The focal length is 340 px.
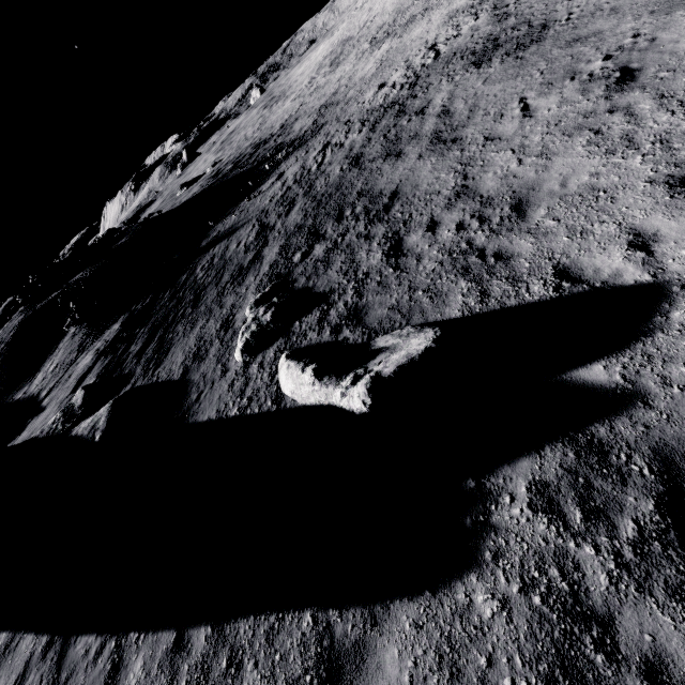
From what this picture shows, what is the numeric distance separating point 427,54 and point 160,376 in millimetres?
20504

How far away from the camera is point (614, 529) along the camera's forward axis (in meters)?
3.40

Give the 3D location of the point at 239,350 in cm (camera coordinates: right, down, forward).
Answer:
(-275, 21, 912)

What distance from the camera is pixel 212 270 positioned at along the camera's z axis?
50.1 ft

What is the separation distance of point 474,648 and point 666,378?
11.8ft

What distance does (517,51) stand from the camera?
452 inches

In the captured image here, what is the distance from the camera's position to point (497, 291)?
237 inches

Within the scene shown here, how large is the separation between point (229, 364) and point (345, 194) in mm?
7453

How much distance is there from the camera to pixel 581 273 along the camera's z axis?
5.32 metres

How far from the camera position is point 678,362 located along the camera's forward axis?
3.94 metres

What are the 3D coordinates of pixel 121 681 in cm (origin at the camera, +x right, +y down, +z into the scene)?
(-339, 519, 525)

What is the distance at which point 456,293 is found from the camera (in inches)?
256

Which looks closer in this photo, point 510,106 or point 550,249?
point 550,249

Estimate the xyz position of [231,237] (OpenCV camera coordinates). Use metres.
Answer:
(-5.41, -5.15, 16.72)

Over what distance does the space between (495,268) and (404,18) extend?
34520 mm

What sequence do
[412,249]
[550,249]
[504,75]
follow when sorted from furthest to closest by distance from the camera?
[504,75] > [412,249] > [550,249]

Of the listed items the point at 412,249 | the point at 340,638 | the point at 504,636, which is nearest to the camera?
the point at 504,636

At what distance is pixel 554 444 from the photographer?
411 cm

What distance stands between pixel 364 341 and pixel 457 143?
7.20 metres

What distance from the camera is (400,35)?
25.5 metres

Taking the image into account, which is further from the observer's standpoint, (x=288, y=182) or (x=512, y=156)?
(x=288, y=182)

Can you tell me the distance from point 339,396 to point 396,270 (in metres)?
3.59

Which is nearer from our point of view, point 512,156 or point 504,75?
point 512,156
